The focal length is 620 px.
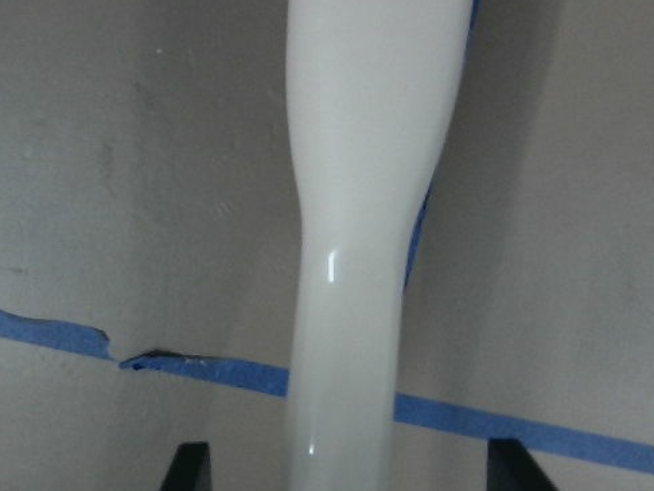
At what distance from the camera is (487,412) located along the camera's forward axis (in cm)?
20.4

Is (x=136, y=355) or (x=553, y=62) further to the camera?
(x=136, y=355)

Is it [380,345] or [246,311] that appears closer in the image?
[380,345]

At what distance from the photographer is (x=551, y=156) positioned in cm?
18.6

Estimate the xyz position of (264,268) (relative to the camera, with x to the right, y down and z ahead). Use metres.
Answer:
(-0.020, 0.007, 0.194)

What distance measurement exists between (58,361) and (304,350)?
107mm

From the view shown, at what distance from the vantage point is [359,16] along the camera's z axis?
0.126 meters

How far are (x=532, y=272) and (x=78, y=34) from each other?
15.3cm

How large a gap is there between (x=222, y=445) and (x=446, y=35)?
5.84 inches

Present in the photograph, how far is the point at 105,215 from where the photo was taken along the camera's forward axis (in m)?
0.190

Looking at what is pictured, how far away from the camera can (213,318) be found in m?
0.197

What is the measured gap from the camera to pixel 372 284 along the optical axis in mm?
133

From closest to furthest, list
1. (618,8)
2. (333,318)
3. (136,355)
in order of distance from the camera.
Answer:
1. (333,318)
2. (618,8)
3. (136,355)

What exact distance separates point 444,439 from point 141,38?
15.7 cm

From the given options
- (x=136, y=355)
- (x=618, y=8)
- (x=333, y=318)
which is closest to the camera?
(x=333, y=318)

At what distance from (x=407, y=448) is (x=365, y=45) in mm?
136

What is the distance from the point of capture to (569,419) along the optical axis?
205 millimetres

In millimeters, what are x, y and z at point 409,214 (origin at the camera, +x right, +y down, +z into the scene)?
(18, -7, 134)

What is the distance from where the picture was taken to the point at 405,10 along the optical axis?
0.126 m

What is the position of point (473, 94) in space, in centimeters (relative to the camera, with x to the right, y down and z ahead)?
(4.2, -4.4, 18.1)

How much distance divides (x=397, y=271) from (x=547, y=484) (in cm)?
5.3

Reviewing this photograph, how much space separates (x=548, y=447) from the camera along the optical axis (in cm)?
20.7

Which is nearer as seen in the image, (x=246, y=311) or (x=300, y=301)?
(x=300, y=301)
